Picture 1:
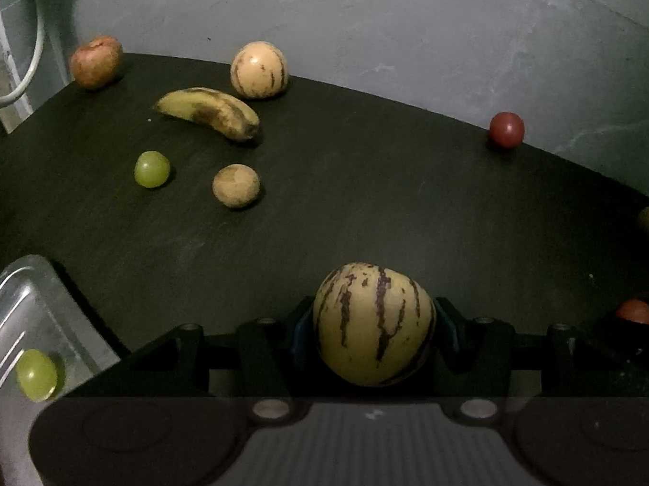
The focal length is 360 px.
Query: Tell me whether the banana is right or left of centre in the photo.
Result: left
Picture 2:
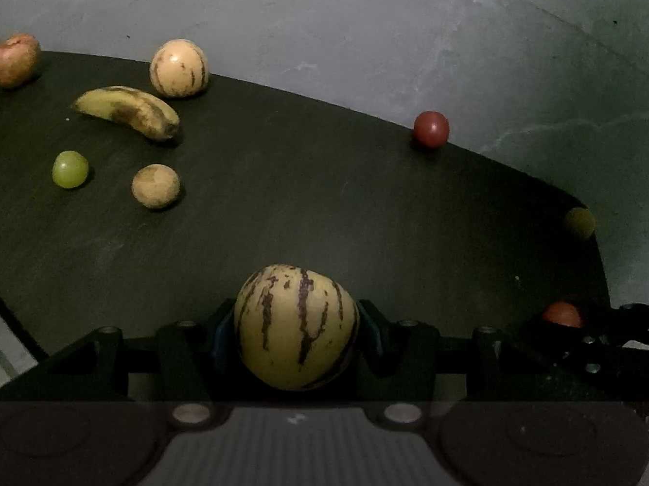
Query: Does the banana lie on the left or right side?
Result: left
